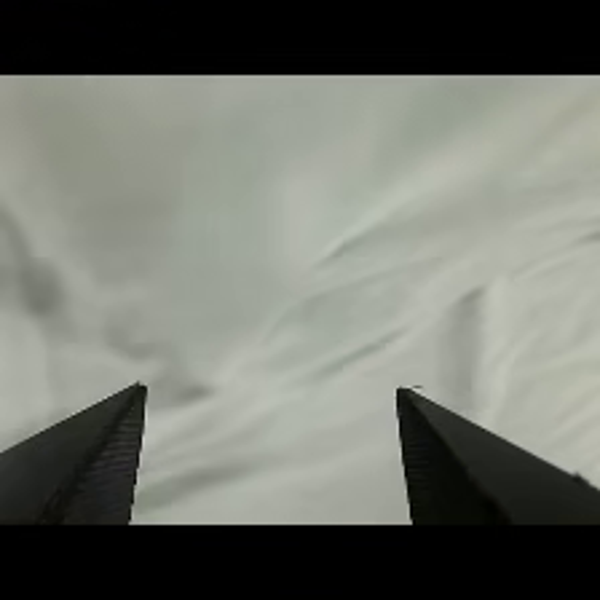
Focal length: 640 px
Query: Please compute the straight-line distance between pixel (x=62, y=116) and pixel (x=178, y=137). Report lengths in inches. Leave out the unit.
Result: 1.2
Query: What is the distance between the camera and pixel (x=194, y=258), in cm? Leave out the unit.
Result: 20.1
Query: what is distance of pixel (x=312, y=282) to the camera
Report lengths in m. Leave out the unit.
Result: 0.217
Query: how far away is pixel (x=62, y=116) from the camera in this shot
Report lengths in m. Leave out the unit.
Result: 0.170
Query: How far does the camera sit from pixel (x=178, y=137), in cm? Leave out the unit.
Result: 18.0
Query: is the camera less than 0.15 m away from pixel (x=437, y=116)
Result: No.
